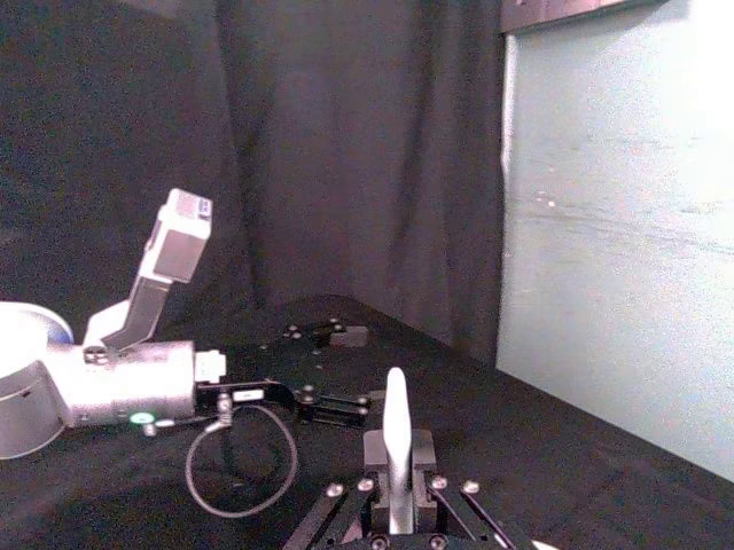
(1) From the camera's point of view, is point 588,316 or point 169,107 farther away?
Solution: Point 588,316
(2) From the camera's point of view, is point 596,86 or point 126,438 farther away?
Solution: Point 596,86
(3) From the camera's point of view, is point 649,144 or point 563,194 farther away?
Solution: Point 563,194
